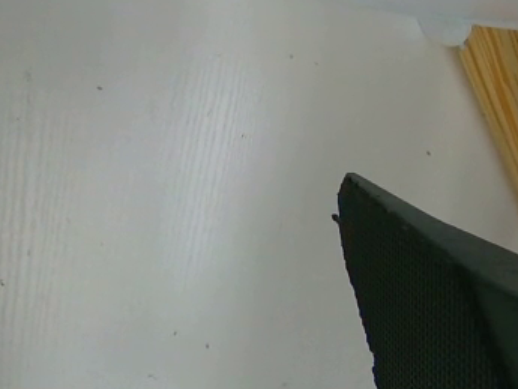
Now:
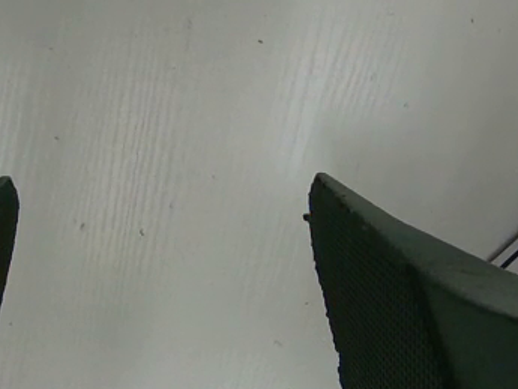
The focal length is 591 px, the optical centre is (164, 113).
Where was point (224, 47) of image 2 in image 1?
[65, 95]
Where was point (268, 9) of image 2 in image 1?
[103, 58]
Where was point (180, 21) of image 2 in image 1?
[20, 74]
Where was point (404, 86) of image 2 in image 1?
[239, 118]
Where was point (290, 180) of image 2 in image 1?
[147, 217]
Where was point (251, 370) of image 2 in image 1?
out of view
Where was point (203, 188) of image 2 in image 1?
[59, 232]
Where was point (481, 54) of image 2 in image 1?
[304, 85]
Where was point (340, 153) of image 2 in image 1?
[189, 185]
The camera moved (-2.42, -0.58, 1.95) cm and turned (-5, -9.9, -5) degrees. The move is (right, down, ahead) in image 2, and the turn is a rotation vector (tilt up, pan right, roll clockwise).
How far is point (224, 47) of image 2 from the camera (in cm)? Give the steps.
In image 1: (65, 95)
Lens distortion: small
With the camera's turn undone = (65, 95) rotated by (5, 9.9, 5) degrees = (172, 40)
Parallax in x = 172 - 224 = -52 px
Pixels from centre = 172 - 164 = 8 px
Depth = (focal length · move right - pixels from centre · move ahead) / parallax = (591 · (-2.42) - 8 · 1.95) / (-52) = (-1430.22 - 15.6) / (-52) = -1445.82 / (-52) = 27.8 cm
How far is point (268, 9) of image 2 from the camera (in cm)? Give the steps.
In image 1: (103, 58)
Lens distortion: small
With the camera's turn undone = (103, 58) rotated by (5, 9.9, 5) degrees = (213, 5)
Parallax in x = 213 - 268 = -55 px
Pixels from centre = 213 - 164 = 49 px
Depth = (focal length · move right - pixels from centre · move ahead) / parallax = (591 · (-2.42) - 49 · 1.95) / (-55) = (-1430.22 - 95.55) / (-55) = -1525.77 / (-55) = 27.7 cm
